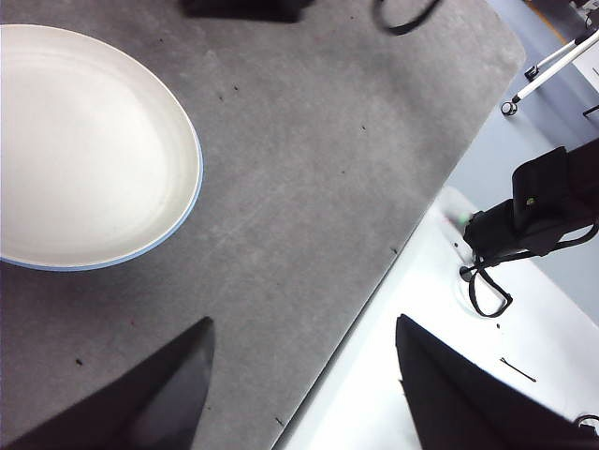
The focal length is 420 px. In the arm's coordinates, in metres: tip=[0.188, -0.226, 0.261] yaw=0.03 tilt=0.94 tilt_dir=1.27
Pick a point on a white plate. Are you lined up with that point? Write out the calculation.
White plate: pixel (85, 141)
Spot straight below the gripper: (176, 411)
Offset right in the picture ≈ -0.100 m
Offset up in the picture ≈ 0.176 m
Picture right, in the arm's axes = (cos(yaw), sin(yaw)) = (cos(0.03), sin(0.03)) = (1.000, 0.030)
Picture up, in the arm's axes = (-sin(yaw), cos(yaw)) = (-0.030, 1.000)
Move = offset right × picture right + offset up × picture up = -0.100 × (1.000, 0.030) + 0.176 × (-0.030, 1.000) = (-0.105, 0.173) m
Goal = tip + move = (0.188, -0.226) + (-0.105, 0.173) = (0.083, -0.053) m
Length of the move = √((-0.105)² + 0.173²) = 0.202 m
Lined up (within 0.02 m)? 0.202 ≥ 0.02, so no
